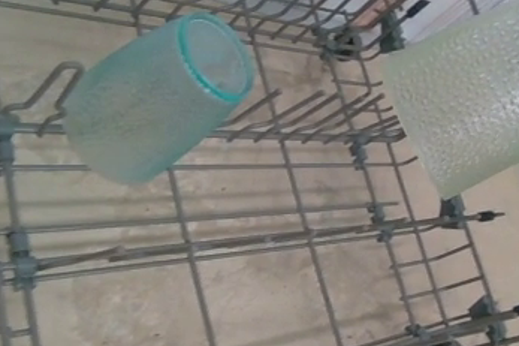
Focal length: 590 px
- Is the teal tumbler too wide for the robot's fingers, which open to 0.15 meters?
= nope
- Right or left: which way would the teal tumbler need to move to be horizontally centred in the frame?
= right
